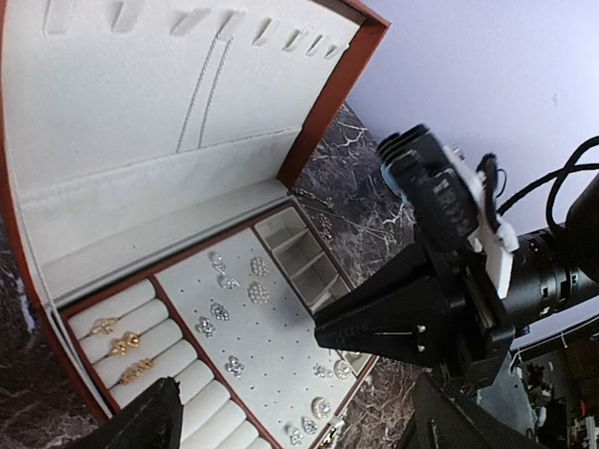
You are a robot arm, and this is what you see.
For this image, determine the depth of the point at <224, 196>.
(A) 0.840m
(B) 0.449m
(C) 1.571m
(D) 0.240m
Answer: D
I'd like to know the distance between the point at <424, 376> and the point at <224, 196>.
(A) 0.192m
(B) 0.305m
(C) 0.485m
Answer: A
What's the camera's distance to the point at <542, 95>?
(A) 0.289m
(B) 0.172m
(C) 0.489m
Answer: C
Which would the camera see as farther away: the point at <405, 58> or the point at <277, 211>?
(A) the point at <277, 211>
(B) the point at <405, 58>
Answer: B
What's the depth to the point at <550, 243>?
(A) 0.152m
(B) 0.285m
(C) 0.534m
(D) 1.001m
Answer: A
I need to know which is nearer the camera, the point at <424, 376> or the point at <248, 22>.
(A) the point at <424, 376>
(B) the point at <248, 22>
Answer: A
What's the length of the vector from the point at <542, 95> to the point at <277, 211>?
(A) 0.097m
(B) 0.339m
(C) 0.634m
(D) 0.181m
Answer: C
